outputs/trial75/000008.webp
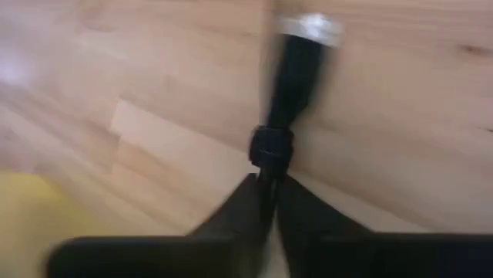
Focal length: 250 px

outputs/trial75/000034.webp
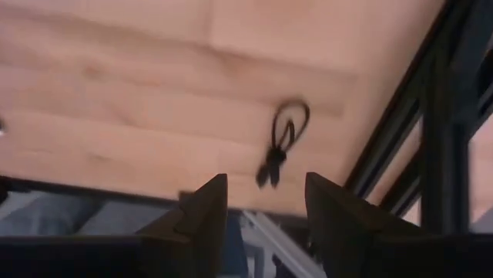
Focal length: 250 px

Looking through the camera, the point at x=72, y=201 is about 32.9 cm away.
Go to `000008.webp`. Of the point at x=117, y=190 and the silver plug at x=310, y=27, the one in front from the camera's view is the silver plug at x=310, y=27.
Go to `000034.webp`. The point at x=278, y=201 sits 30.9 cm from the camera.
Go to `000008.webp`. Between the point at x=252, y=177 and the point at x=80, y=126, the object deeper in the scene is the point at x=80, y=126.
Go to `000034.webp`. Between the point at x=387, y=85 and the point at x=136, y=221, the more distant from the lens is the point at x=136, y=221.
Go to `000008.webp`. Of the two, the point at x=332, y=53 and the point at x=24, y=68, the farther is the point at x=24, y=68.
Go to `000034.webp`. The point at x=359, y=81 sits 21.3 cm from the camera.
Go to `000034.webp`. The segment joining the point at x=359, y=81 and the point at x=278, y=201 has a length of 16.7 cm.
